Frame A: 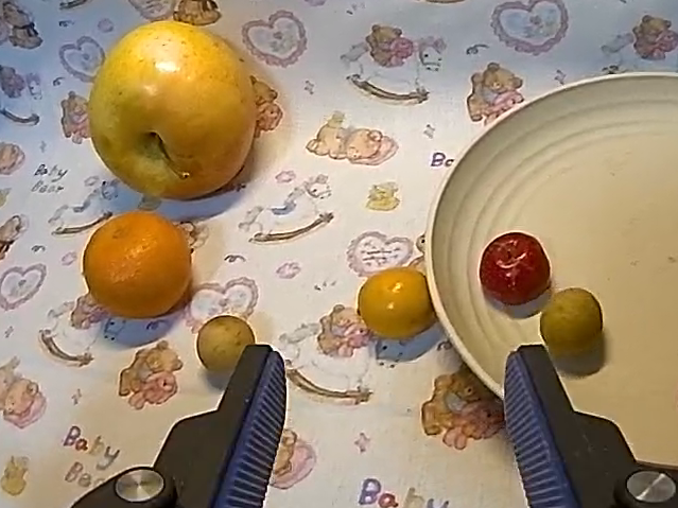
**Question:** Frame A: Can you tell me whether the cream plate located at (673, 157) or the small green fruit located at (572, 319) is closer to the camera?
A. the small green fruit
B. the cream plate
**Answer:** A.

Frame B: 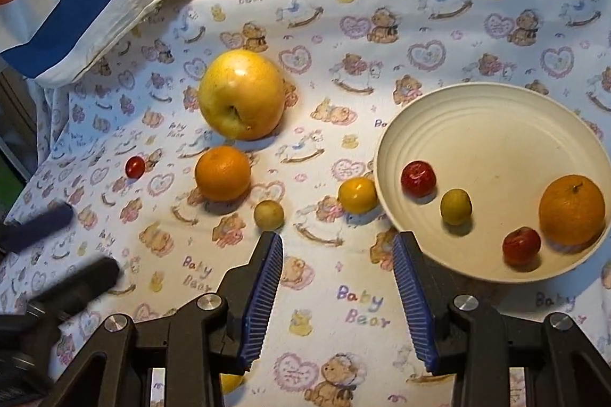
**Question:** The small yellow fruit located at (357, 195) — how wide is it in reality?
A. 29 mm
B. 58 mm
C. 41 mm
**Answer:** A.

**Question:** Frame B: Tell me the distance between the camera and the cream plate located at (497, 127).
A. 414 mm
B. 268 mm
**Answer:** B.

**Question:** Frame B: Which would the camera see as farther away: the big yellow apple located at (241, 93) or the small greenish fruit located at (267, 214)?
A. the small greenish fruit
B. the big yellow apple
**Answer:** B.

